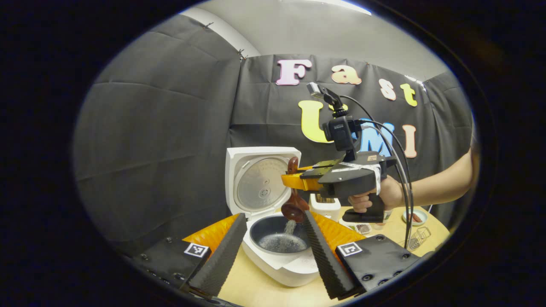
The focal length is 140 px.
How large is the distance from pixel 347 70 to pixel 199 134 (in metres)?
1.292

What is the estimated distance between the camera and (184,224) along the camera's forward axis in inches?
24.28

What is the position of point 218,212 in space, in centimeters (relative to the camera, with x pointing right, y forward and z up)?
(-43.0, 89.7, -48.7)

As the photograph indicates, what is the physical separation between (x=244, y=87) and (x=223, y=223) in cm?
116.3

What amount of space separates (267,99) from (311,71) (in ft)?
1.572

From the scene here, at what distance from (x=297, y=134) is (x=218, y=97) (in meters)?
0.664

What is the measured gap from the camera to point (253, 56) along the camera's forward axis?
3.244 feet

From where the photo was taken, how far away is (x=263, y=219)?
412 millimetres

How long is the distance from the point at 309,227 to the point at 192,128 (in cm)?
83.4

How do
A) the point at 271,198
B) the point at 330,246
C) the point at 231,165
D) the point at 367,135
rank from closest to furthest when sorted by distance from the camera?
1. the point at 330,246
2. the point at 231,165
3. the point at 271,198
4. the point at 367,135

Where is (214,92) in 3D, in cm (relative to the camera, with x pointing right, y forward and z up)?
(-42.8, 80.2, 51.5)

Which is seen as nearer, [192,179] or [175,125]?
[175,125]

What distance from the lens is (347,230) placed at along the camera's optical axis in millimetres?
89

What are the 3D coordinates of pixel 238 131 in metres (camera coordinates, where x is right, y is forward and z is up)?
(-0.280, 1.023, 0.218)

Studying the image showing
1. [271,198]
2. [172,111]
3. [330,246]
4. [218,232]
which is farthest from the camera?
[172,111]

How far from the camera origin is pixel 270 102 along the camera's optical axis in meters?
0.967

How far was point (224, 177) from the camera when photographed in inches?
38.38

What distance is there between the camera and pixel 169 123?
0.548 meters

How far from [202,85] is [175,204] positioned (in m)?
0.866

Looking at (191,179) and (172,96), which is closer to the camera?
(172,96)

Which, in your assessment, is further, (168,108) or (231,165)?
(168,108)

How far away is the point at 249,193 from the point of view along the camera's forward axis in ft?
1.312

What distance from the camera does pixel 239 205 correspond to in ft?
1.276
